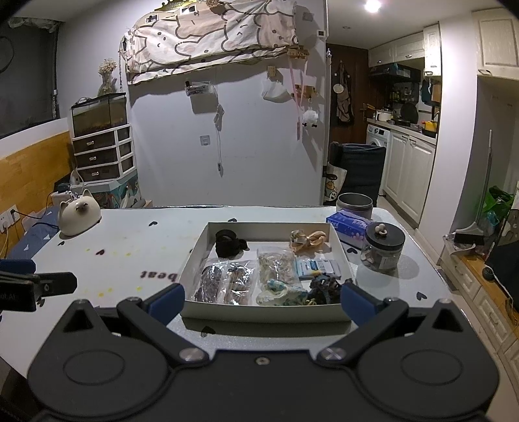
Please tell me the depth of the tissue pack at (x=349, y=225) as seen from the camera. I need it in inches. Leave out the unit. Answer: 23.3
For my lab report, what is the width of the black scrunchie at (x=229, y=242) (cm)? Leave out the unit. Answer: 7.9
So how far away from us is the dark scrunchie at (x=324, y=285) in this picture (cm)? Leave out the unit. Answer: 40.3
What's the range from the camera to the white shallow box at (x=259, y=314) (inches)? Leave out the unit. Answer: 15.2
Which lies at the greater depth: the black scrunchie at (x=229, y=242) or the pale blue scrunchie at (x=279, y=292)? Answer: black scrunchie
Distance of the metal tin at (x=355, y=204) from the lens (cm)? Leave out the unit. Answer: 73.5
